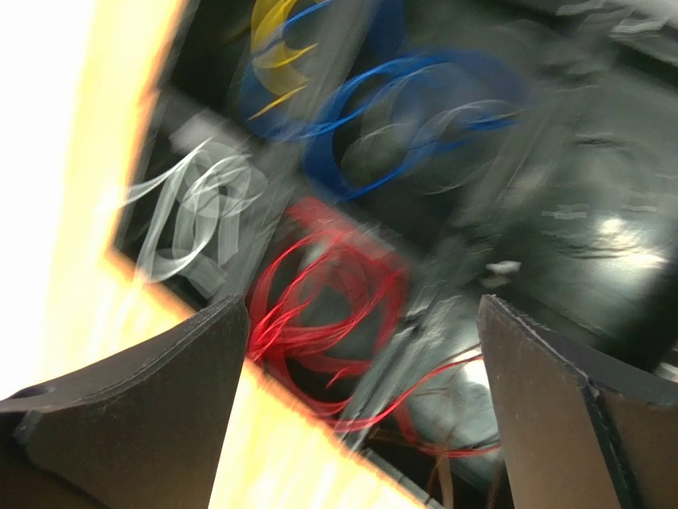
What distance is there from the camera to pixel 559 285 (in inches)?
11.53

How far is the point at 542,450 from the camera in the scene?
92mm

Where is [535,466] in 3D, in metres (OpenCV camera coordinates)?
(0.043, 0.046, 0.096)

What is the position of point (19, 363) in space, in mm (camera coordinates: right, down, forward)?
(-410, 140, 604)

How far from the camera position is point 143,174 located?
356 mm

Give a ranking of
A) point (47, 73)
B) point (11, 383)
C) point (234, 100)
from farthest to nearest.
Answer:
point (11, 383) → point (47, 73) → point (234, 100)

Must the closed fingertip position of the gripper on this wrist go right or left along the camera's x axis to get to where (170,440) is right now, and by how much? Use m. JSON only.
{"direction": "left", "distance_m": 0.041}

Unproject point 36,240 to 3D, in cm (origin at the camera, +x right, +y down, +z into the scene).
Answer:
(-34.3, -1.6, 53.2)

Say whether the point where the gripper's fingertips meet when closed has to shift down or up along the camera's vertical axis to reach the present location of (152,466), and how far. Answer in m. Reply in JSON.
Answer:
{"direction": "down", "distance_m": 0.022}

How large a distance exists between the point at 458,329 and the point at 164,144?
260 mm

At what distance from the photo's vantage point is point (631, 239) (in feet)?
0.885

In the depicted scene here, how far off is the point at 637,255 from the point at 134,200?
359 millimetres

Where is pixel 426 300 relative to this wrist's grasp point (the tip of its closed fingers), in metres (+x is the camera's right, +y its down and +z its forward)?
(0.044, 0.010, 0.112)

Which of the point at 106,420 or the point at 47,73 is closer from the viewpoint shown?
the point at 106,420

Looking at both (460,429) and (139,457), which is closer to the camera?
(139,457)

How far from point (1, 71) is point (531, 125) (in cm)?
45.0

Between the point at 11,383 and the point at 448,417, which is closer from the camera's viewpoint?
the point at 448,417

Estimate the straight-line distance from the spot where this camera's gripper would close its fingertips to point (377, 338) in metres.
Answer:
0.224

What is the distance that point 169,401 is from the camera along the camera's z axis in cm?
9.2

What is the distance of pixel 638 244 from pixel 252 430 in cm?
37.5

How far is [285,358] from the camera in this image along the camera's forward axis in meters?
0.367

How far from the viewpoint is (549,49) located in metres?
0.273

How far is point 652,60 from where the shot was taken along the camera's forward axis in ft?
0.813

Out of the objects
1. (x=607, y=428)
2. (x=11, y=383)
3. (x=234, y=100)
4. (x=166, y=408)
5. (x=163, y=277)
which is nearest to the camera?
(x=607, y=428)

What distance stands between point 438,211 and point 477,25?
124 mm

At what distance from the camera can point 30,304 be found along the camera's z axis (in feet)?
1.872

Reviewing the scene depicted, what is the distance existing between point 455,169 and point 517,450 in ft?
0.771
